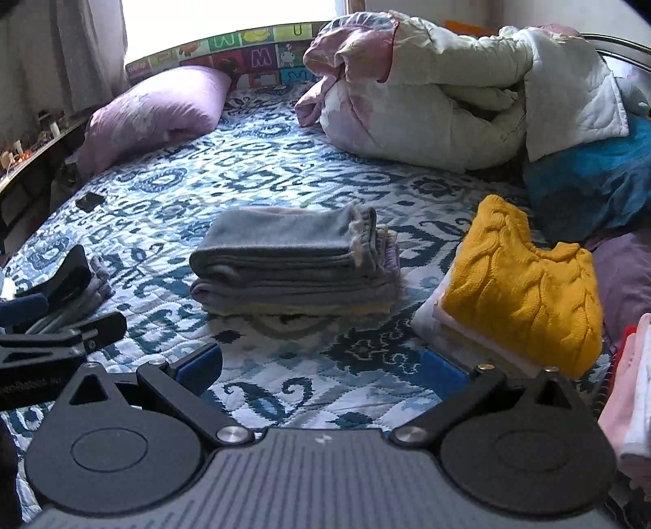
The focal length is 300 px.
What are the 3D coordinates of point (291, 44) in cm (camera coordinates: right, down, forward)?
(-14.9, -111.6, 115.0)

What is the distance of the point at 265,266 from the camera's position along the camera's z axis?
0.375 metres

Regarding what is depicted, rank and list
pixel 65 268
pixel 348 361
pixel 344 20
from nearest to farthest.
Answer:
1. pixel 348 361
2. pixel 65 268
3. pixel 344 20

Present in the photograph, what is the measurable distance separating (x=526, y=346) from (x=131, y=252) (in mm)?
681

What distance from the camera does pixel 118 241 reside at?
22.81 inches

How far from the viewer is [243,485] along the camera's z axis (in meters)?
0.042

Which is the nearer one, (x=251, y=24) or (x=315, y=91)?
(x=315, y=91)

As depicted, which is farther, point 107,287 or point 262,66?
point 262,66

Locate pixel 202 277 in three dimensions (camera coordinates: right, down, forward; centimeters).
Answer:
(-15.8, 0.3, 37.8)

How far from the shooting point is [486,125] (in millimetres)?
525

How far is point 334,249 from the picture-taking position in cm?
36.3

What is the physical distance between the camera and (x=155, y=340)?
38.9 cm

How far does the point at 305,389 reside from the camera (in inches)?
13.28

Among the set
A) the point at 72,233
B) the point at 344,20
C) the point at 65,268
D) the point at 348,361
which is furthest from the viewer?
the point at 72,233

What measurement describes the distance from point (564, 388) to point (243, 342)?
0.372 metres

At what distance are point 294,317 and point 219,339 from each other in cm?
10.8

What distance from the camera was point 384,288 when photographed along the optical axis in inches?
14.70

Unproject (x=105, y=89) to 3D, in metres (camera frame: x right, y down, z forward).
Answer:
(-1.184, -1.013, 1.087)

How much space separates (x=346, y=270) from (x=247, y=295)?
0.129 meters

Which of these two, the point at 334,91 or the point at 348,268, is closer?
the point at 348,268

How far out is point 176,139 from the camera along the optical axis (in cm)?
97.0

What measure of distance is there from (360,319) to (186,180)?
64.3 centimetres

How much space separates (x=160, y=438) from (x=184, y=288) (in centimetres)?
45.0
